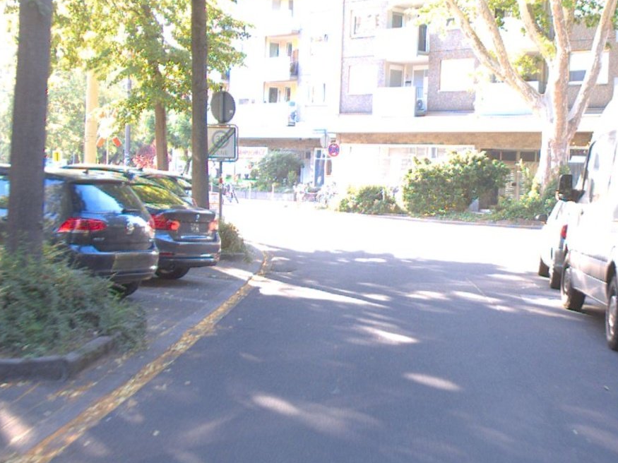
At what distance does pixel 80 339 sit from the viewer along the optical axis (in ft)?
30.1

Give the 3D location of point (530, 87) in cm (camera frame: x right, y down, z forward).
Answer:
(951, -590, 4837)

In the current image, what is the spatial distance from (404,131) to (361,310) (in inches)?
1592

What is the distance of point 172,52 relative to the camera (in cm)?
3094

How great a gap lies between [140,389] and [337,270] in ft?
35.7

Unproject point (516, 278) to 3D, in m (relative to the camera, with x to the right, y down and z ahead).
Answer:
(3.46, 0.75, 18.83)

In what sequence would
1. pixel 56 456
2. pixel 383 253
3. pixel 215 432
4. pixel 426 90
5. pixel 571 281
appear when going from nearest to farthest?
pixel 56 456 < pixel 215 432 < pixel 571 281 < pixel 383 253 < pixel 426 90

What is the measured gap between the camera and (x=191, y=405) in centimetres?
799

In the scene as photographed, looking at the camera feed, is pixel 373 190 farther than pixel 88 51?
Yes

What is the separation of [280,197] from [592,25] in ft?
83.5

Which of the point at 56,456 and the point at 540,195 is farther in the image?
the point at 540,195

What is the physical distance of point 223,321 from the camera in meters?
12.5

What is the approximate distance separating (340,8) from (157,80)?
28.0m

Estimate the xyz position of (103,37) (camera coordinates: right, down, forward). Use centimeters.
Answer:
(-662, -603, 3762)

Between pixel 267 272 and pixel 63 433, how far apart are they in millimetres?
12792

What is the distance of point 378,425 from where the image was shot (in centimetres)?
729

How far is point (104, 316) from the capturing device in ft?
33.3

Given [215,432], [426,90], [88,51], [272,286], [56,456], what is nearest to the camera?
[56,456]

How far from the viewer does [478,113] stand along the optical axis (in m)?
50.8

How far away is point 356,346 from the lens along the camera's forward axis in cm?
1090

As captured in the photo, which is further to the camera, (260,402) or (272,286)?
(272,286)

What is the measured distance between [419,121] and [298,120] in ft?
64.9

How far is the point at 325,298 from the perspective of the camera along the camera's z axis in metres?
15.1
